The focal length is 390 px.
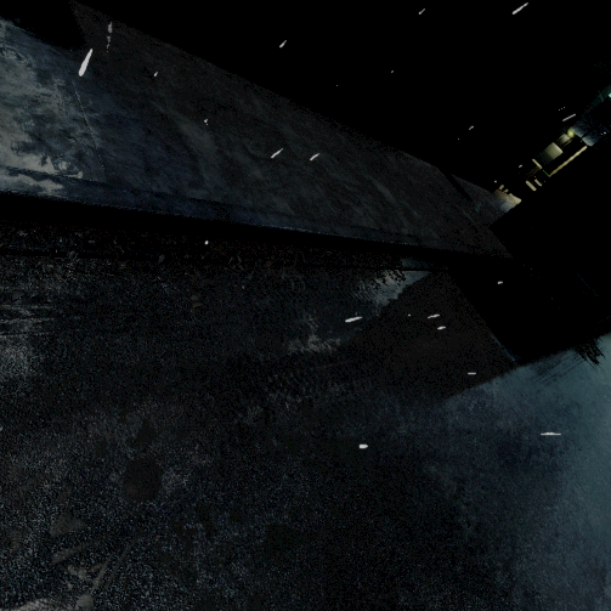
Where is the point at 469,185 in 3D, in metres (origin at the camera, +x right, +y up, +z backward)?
(6.64, 4.95, -16.65)

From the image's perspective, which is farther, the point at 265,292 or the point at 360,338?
the point at 360,338

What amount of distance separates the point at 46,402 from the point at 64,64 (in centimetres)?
416

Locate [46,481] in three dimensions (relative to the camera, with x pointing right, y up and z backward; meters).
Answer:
(-1.58, -1.07, -2.23)

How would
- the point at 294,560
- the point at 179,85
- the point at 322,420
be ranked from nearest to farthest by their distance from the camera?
the point at 294,560
the point at 322,420
the point at 179,85

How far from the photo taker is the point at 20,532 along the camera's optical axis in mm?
2026

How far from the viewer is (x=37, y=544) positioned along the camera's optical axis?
2044mm

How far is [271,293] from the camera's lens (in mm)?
4694

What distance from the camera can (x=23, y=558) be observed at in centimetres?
198

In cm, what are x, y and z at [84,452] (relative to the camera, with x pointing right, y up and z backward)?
(-147, -97, -245)

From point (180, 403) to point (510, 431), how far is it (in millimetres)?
5443

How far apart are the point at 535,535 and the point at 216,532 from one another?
4387 mm

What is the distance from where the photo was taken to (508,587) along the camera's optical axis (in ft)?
13.9

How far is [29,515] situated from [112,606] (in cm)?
70

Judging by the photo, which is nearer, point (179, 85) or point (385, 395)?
point (385, 395)

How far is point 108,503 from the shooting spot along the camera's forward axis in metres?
2.38

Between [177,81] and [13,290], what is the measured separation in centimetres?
468

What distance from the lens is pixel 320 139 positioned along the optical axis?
27.9ft

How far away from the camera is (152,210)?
381 centimetres

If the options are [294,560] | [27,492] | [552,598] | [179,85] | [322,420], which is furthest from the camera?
[179,85]

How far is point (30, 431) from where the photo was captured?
7.63ft

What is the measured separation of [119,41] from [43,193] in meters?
3.93

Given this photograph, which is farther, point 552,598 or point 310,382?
point 552,598
